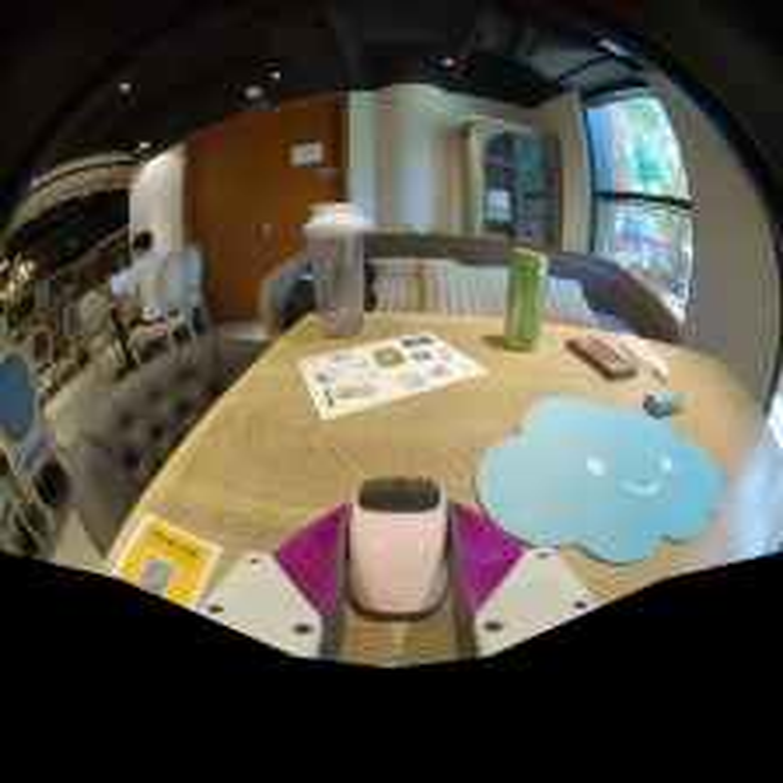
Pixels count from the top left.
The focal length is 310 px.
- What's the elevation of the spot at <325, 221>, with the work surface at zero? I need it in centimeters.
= 19.0
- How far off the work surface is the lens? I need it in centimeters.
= 18.7
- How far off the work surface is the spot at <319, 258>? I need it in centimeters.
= 13.4
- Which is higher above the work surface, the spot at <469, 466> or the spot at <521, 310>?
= spot at <521, 310>
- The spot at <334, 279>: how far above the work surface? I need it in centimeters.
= 9.9
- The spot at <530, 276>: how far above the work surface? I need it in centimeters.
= 11.5
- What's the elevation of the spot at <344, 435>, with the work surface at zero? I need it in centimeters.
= 0.0
